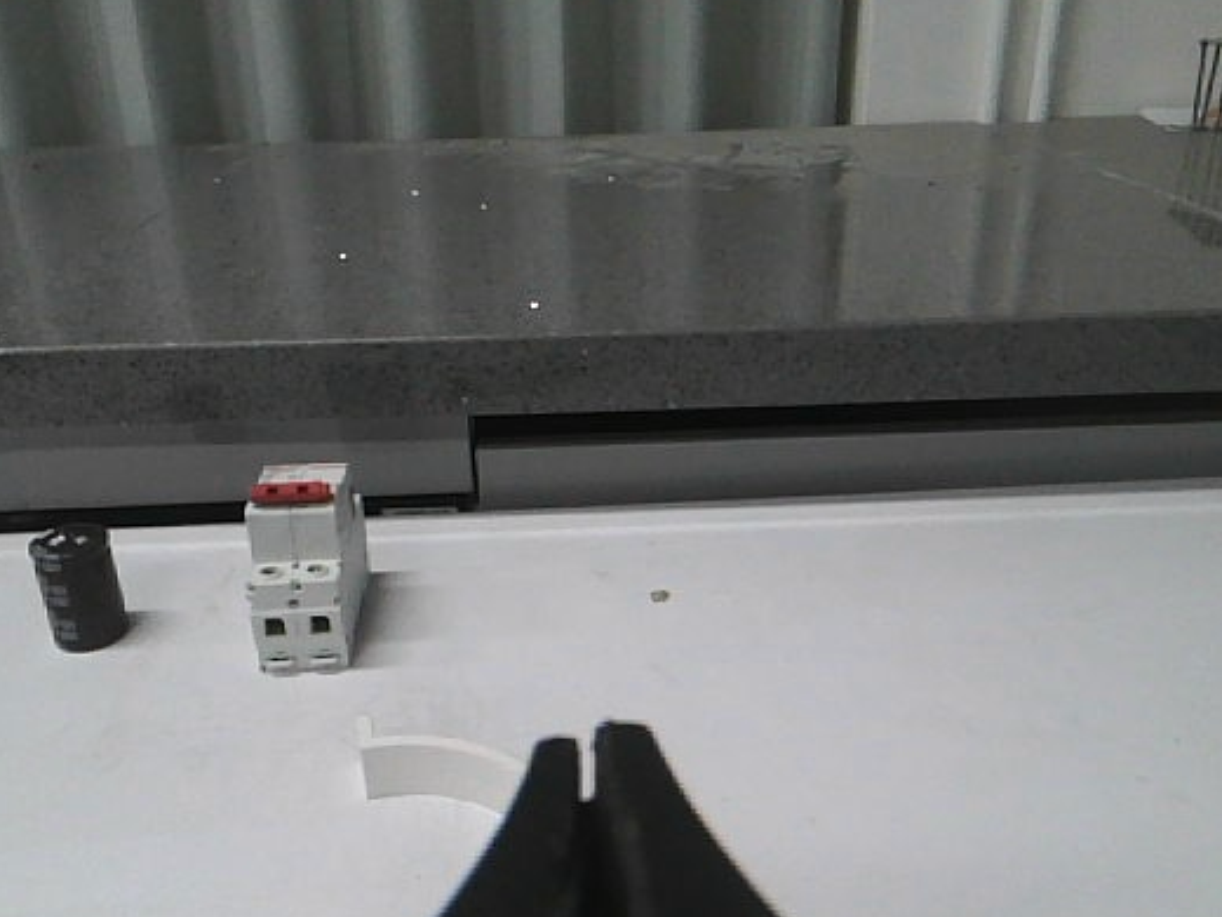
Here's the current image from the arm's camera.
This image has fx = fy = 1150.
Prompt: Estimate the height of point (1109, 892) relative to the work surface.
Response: 0.0 centimeters

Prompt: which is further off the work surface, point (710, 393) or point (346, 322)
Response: point (346, 322)

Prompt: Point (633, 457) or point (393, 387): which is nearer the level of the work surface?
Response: point (633, 457)

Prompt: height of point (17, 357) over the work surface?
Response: 9.4 centimeters

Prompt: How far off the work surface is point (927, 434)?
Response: 3.0 centimeters

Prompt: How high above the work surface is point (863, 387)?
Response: 6.5 centimeters

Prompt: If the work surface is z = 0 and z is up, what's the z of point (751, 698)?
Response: 0.0 centimeters

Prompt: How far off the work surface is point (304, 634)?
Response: 1.8 centimeters

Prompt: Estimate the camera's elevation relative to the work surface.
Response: 26.6 centimeters

